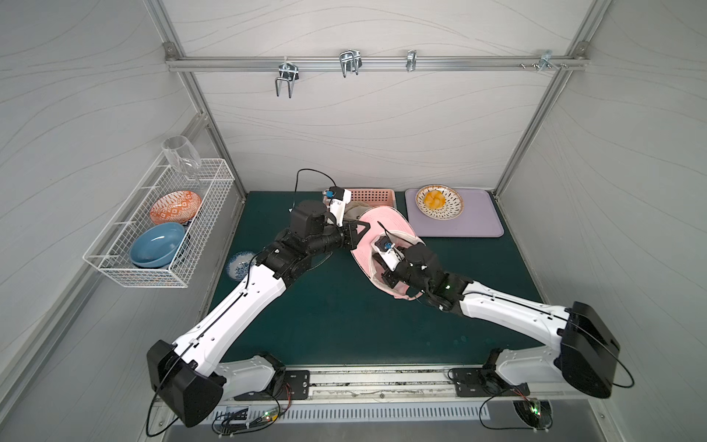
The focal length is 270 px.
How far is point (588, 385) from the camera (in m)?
0.435
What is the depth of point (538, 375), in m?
0.545
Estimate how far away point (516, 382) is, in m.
0.613
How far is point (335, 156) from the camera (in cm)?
112.1
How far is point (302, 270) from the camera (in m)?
0.529
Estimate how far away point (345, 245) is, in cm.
62.8
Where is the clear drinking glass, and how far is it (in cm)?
(190, 162), 69.8 cm
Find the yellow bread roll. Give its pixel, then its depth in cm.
(434, 199), 116.7 cm
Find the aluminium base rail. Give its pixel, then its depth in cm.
(335, 386), 76.0 cm
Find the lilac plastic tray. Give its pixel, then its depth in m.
(479, 216), 1.135 m
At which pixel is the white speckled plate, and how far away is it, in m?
(453, 208), 1.164 m
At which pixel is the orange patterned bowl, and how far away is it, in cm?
(186, 203), 73.2 cm
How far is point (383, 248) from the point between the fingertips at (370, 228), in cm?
7.1
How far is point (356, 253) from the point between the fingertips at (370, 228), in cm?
7.6
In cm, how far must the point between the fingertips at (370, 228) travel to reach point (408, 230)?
10.7
